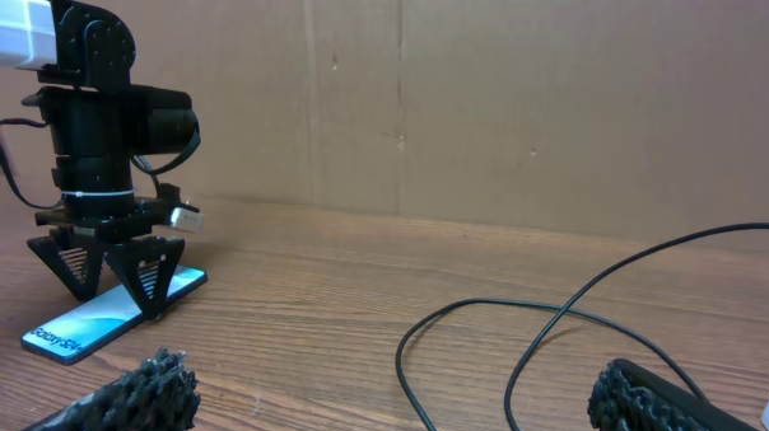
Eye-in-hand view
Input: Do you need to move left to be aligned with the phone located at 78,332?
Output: Yes
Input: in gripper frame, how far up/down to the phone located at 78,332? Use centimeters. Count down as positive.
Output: 17.7
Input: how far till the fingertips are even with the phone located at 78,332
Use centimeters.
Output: 23.2
